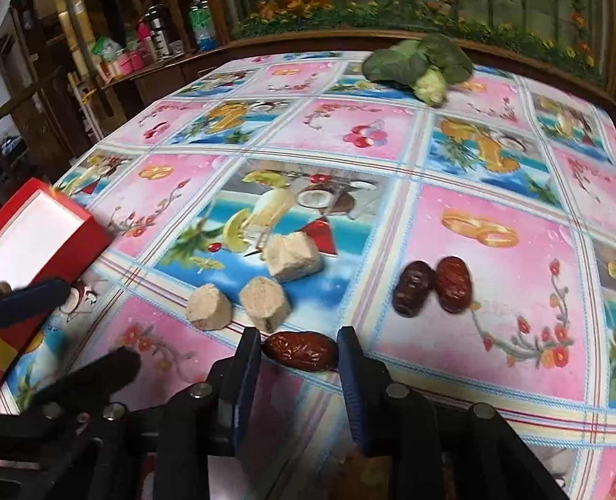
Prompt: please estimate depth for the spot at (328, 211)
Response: The spot at (328, 211) sits about 184 millimetres away.

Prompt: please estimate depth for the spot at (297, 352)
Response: The spot at (297, 352) sits about 112 millimetres away.

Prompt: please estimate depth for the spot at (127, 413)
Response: The spot at (127, 413) sits about 59 millimetres away.

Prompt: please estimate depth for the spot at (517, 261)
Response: The spot at (517, 261) sits about 140 millimetres away.

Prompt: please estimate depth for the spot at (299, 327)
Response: The spot at (299, 327) sits about 134 millimetres away.

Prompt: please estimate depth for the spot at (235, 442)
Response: The spot at (235, 442) sits about 60 millimetres away.

